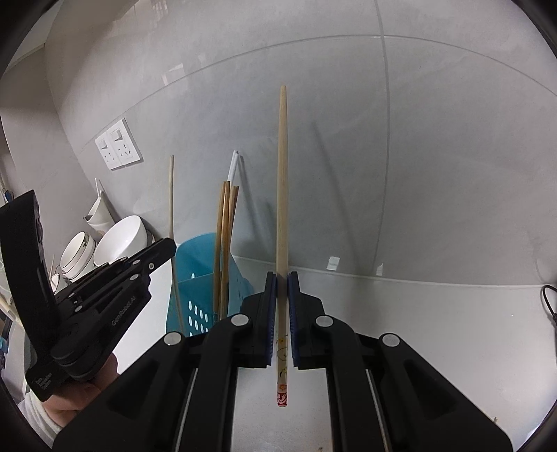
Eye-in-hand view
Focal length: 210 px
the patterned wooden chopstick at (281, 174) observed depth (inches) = 5.4
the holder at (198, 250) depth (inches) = 12.1
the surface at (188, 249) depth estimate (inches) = 11.7
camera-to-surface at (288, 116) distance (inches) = 7.7
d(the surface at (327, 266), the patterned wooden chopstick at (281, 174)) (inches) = 9.8
